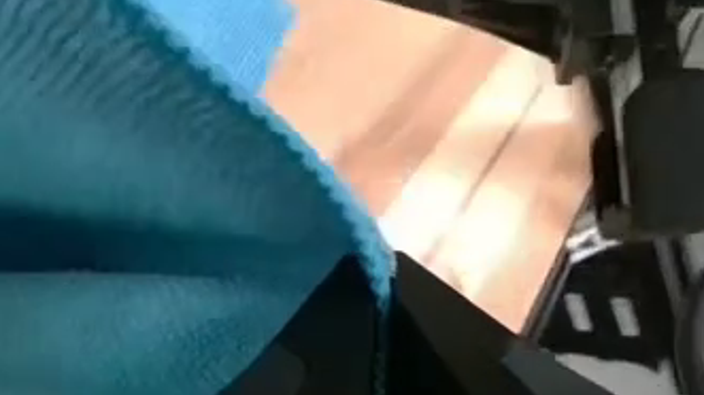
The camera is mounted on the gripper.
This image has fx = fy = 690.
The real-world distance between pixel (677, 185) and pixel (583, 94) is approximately 0.364 m.
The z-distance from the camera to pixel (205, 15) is 0.238 m.
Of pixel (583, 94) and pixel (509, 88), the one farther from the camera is pixel (583, 94).
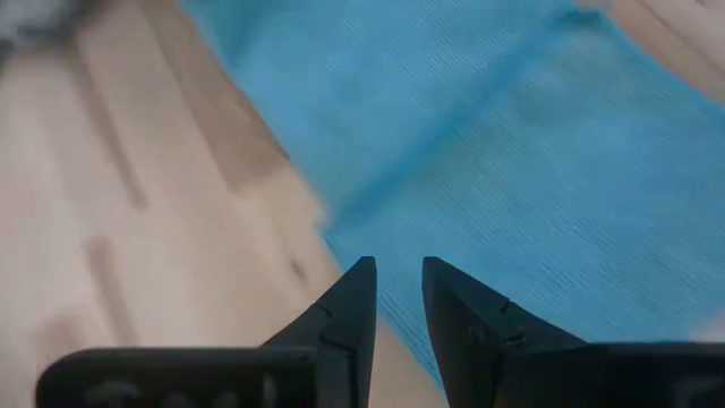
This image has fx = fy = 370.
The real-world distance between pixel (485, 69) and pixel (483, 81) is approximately 0.006 m.
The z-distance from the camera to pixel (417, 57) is 0.179 m.
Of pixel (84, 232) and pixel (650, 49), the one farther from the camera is pixel (84, 232).
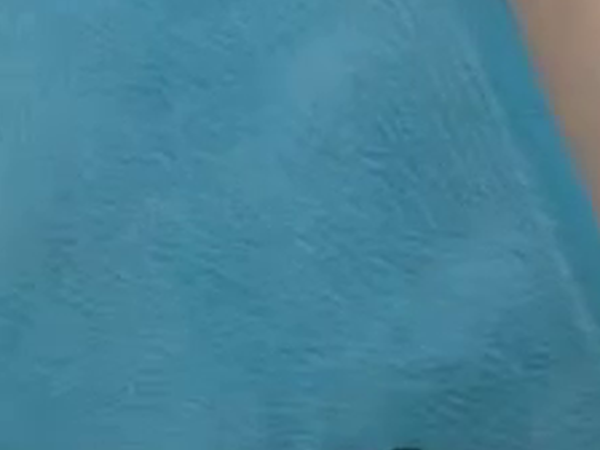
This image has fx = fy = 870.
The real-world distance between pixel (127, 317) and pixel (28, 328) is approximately 0.017 m.
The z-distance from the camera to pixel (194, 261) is 0.144 m.
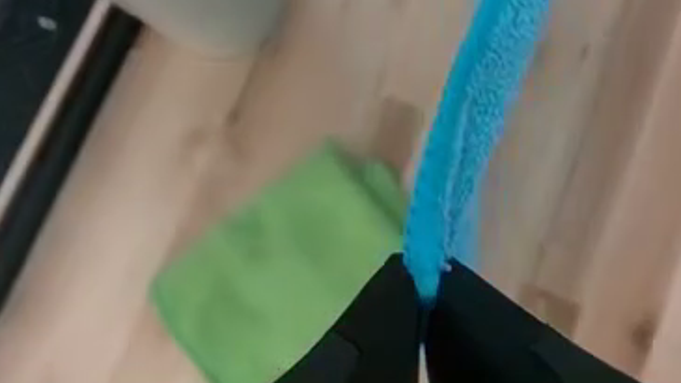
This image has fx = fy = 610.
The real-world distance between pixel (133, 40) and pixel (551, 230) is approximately 0.330 m.
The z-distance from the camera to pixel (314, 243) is 0.376 m.
